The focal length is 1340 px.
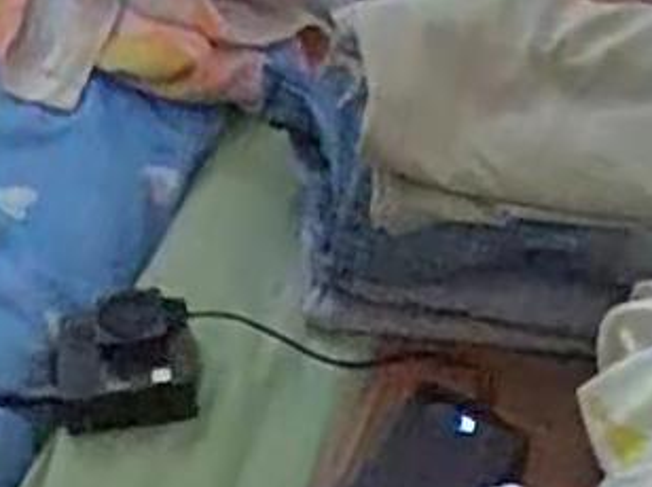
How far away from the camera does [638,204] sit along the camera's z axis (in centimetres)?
75.7

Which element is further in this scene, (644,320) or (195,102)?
(195,102)

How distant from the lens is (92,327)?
0.798 metres

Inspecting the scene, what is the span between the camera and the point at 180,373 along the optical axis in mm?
783

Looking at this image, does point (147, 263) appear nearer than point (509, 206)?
No

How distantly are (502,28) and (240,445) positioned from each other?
30.0 centimetres

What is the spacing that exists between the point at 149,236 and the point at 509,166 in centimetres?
28.4

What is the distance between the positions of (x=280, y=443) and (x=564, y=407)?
0.537 ft

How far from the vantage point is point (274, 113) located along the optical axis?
36.00 inches

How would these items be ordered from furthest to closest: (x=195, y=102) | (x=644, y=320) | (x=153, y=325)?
1. (x=195, y=102)
2. (x=153, y=325)
3. (x=644, y=320)

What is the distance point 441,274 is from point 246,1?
1.020ft

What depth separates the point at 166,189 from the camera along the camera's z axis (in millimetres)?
938

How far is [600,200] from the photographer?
0.758 meters

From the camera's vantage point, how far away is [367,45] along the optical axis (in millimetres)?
854

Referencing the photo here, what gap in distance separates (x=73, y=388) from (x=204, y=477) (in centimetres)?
9.3

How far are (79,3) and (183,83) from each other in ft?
0.391

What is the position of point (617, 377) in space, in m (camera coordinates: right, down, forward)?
(0.152, 0.070, 0.698)

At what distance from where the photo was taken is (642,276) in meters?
0.772

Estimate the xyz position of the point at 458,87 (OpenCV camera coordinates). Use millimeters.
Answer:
(78, -92, 789)

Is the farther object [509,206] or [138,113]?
[138,113]

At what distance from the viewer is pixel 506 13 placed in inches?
32.59

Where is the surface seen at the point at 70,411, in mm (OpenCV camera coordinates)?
(-148, 98, 785)

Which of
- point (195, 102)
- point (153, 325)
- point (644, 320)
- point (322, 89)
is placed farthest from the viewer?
point (195, 102)
